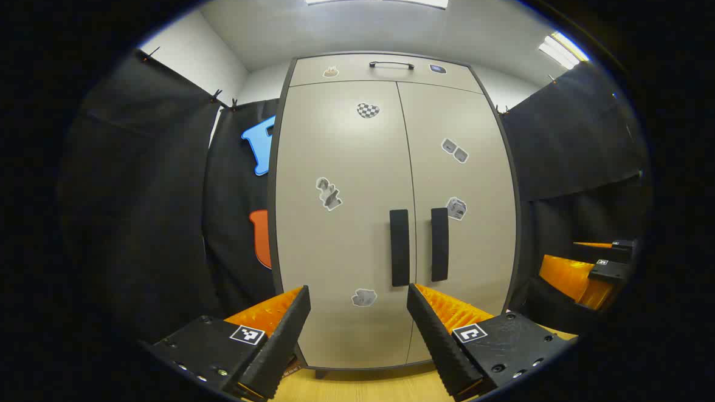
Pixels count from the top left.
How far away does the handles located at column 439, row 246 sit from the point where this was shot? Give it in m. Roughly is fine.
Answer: Roughly 0.28 m.
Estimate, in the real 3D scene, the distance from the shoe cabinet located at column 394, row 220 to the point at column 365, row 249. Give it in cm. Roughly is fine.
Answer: Roughly 8 cm.
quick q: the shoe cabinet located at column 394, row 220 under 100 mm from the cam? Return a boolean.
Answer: False
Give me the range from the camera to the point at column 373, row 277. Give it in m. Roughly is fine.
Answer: Roughly 0.31 m.
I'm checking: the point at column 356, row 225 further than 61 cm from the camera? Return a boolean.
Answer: False
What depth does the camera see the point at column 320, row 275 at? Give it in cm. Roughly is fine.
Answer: Roughly 31 cm.
